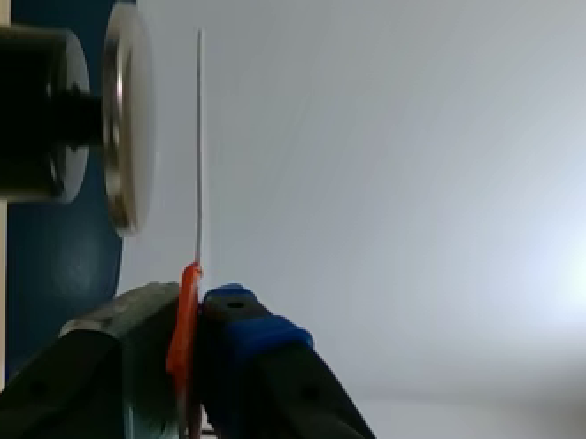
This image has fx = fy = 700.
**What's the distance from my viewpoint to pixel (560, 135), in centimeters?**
Looks like 132.1 centimeters.

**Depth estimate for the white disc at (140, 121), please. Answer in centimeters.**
Roughly 14.0 centimeters.

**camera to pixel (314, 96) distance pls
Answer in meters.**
Pixel (314, 96) sits about 1.256 meters away.

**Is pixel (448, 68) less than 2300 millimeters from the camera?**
Yes.

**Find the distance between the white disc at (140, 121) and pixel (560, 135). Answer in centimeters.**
Looks like 129.9 centimeters.

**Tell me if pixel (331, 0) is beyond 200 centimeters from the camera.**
No.

